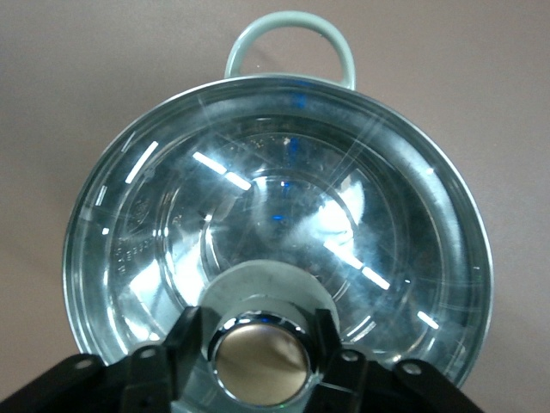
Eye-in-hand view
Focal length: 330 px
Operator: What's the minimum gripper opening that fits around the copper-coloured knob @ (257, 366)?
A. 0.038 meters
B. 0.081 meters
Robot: A. 0.038 meters
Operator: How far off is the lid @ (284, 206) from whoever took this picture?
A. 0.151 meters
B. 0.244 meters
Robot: B. 0.244 meters
